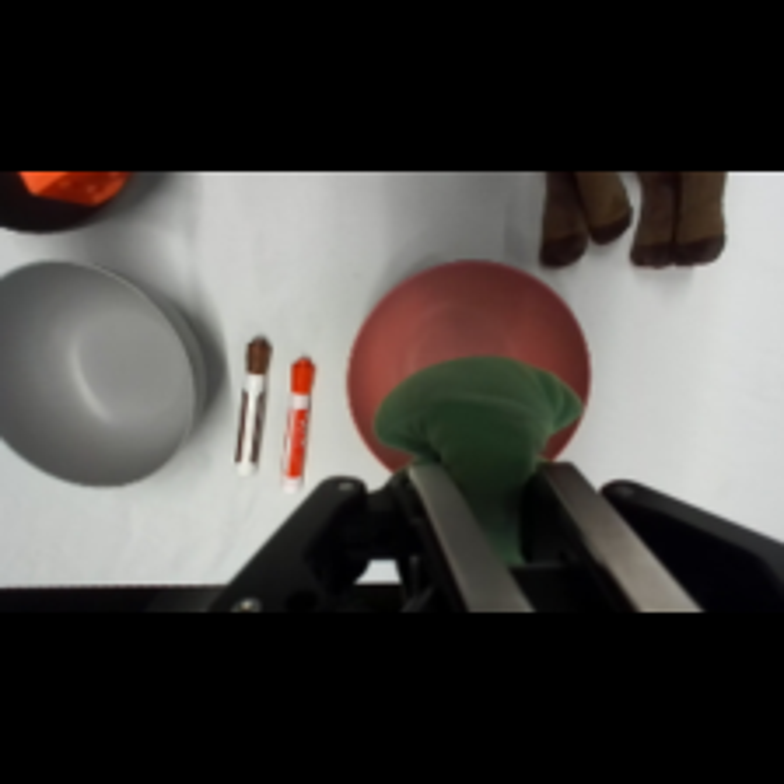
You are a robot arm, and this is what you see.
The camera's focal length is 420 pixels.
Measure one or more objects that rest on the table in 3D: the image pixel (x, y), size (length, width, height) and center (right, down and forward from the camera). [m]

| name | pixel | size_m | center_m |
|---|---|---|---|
| red marker | [295, 446] | [0.120, 0.020, 0.016] | [-0.082, 0.032, 0.376] |
| brown marker | [246, 456] | [0.122, 0.020, 0.015] | [-0.120, 0.014, 0.374] |

